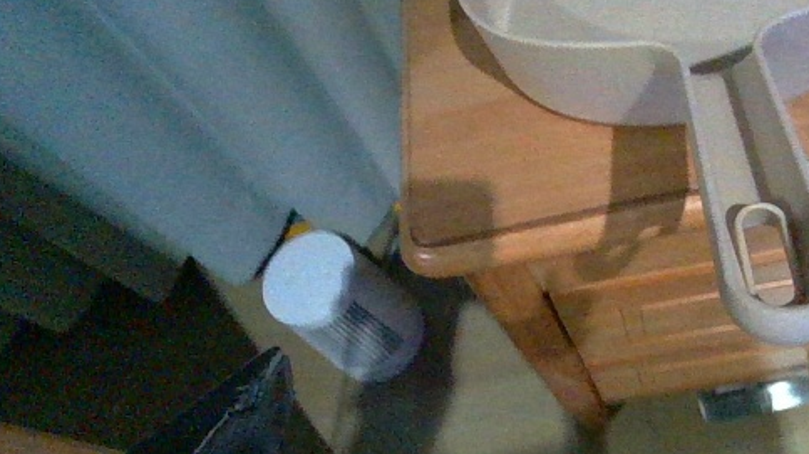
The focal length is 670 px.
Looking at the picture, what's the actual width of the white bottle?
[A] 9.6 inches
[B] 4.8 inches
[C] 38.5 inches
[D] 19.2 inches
[B] 4.8 inches
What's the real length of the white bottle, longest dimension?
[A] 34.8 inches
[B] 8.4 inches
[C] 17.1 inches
[B] 8.4 inches
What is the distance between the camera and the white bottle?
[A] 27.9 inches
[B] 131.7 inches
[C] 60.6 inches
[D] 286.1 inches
[A] 27.9 inches
